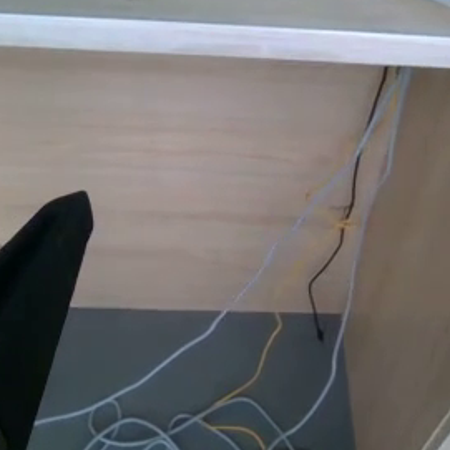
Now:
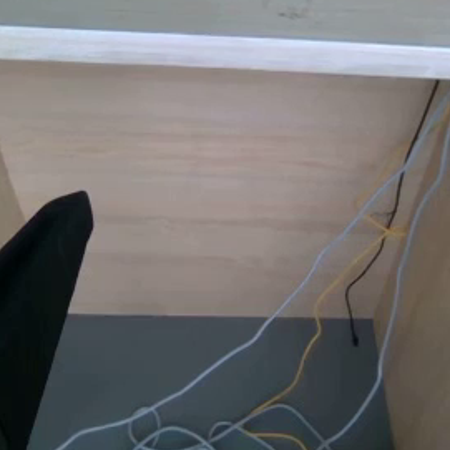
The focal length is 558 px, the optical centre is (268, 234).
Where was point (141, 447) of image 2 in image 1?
[100, 438]
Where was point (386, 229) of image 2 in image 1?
[338, 223]
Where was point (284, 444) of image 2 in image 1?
[242, 437]
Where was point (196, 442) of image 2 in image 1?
[155, 434]
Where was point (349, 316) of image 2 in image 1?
[313, 310]
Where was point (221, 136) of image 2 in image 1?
[173, 129]
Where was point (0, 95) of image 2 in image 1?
out of view
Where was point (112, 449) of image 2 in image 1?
[70, 439]
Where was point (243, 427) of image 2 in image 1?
[203, 420]
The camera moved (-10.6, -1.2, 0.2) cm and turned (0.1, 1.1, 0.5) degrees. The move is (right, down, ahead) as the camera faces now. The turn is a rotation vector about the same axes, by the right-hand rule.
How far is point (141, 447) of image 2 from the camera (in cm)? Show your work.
In image 1: (100, 438)
Lens distortion: small
Corrected for the turn = (100, 438) rotated by (-0.1, -1.1, -0.5) degrees = (90, 442)
Shift in x = 90 − 141 = -51 px
Pixels from centre = 90 − 268 = -178 px
Depth = (focal length × move right − pixels from centre × move ahead) ÷ shift = (558 × (-10.6) − (-178) × 0.2) ÷ (-51) = (-5914.8 − (-35.6)) ÷ (-51) = -5879.2 ÷ (-51) = 115.3 cm
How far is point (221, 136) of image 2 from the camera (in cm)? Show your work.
In image 1: (173, 129)
Lens distortion: small
Corrected for the turn = (173, 129) rotated by (-0.1, -1.1, -0.5) degrees = (161, 131)
Shift in x = 161 − 221 = -60 px
Pixels from centre = 161 − 268 = -107 px
Depth = (focal length × move right − pixels from centre × move ahead) ÷ shift = (558 × (-10.6) − (-107) × 0.2) ÷ (-60) = (-5914.8 − (-21.4)) ÷ (-60) = -5893.4 ÷ (-60) = 98.2 cm
